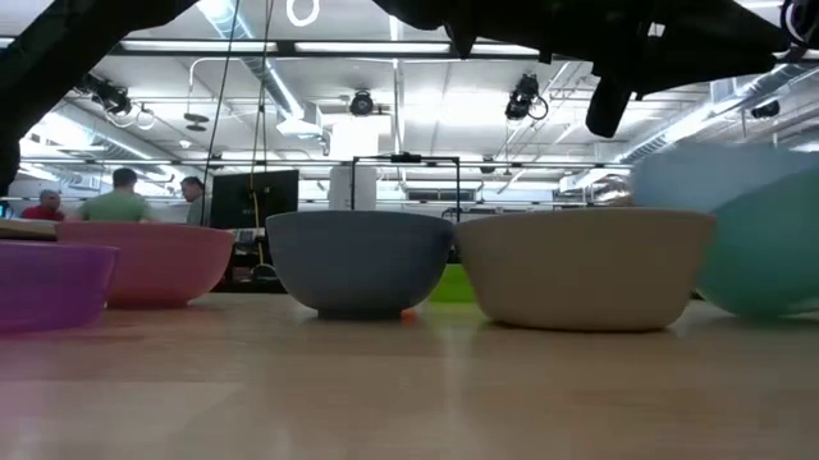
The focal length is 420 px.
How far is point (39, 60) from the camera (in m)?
0.353
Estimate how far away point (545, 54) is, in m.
0.319
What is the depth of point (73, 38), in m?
0.359
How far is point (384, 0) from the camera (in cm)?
35.3
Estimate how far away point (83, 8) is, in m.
0.352
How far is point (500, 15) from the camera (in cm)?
31.0
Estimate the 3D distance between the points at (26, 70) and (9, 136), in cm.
7.0
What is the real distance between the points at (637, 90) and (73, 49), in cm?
47.3
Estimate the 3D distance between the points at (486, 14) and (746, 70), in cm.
17.8
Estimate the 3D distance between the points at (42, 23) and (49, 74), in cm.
4.1
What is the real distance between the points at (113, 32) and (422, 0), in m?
0.284
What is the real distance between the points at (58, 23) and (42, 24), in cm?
1.5
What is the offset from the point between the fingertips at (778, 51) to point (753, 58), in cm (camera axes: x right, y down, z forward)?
-0.9, 0.0, 0.9
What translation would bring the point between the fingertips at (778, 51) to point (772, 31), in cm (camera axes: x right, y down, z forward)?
-1.2, -0.9, -0.9
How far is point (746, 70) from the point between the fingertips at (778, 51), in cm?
1.8
